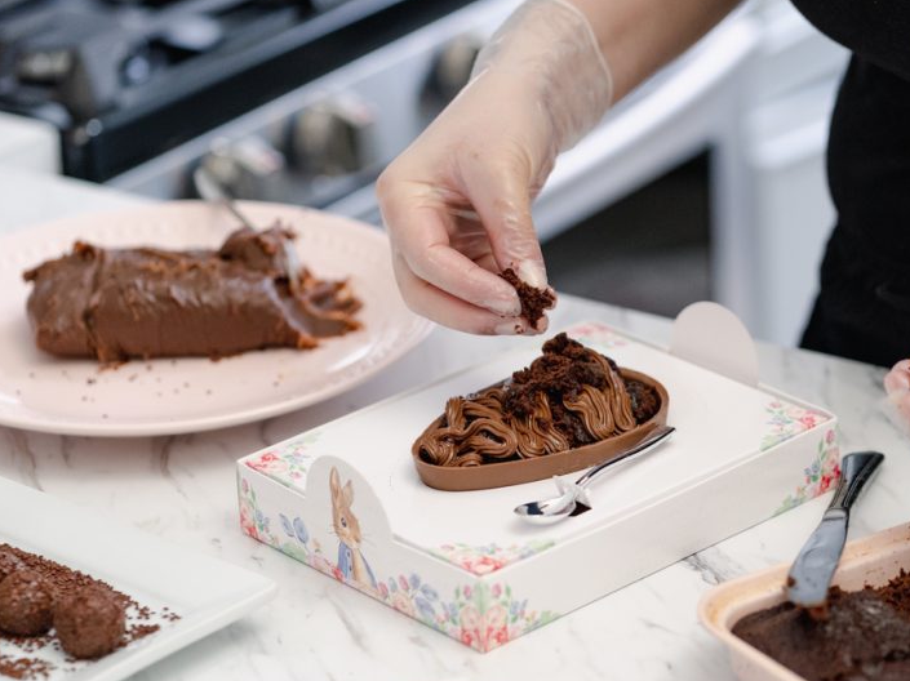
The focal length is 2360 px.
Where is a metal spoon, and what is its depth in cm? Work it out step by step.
Position in the image: (581, 485)
Edges: (529, 521), (674, 427)
Size in the image = √((674 - 529)² + (521 - 427)²) = 173 px
Real size ≈ 7.6 cm
Distance = focal length × real size / size in the image = 2360 × 7.6 / 173 = 103.7 cm
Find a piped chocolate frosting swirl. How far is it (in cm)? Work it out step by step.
Position in the image: (541, 412)
Edges: (420, 445), (649, 387)
Size in the image = √((649 - 420)² + (445 - 387)²) = 236 px
Real size ≈ 11.0 cm
Distance = focal length × real size / size in the image = 2360 × 11.0 / 236 = 110.0 cm
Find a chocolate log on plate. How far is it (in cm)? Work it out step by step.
Position in the image: (181, 302)
Edges: (27, 305), (358, 302)
Size in the image = √((358 - 27)² + (305 - 302)²) = 331 px
Real size ≈ 17.7 cm
Distance = focal length × real size / size in the image = 2360 × 17.7 / 331 = 126.2 cm
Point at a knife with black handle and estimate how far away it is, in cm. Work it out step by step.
Position in the image: (830, 534)
Edges: (797, 605), (868, 450)
Size in the image = √((868 - 797)² + (605 - 450)²) = 170 px
Real size ≈ 7.2 cm
Distance = focal length × real size / size in the image = 2360 × 7.2 / 170 = 100.0 cm
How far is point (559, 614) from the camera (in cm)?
101.6
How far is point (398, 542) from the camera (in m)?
1.007
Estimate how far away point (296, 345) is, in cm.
126.8
